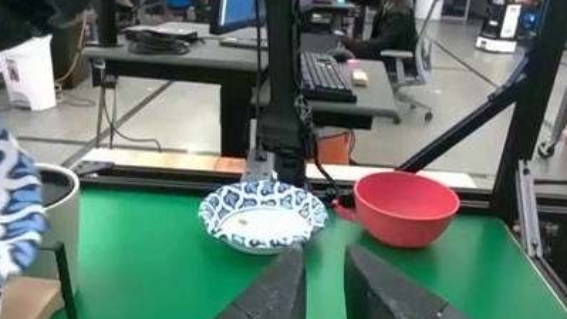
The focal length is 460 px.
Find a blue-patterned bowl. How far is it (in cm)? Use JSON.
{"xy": [266, 215], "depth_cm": 72.8}
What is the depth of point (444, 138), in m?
0.755
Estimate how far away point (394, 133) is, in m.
3.395
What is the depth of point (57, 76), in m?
4.195
